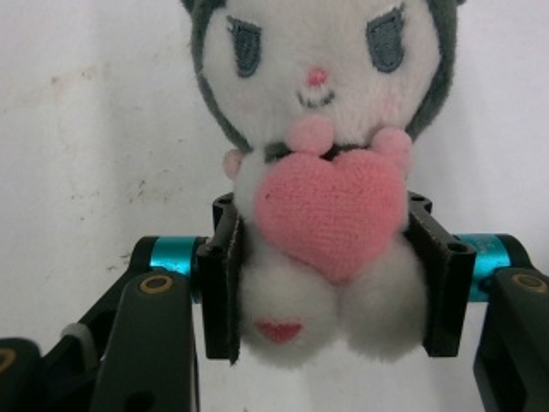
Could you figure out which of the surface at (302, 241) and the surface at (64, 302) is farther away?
surface at (64, 302)

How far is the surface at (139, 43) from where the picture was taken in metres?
0.189

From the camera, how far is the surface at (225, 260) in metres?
0.073

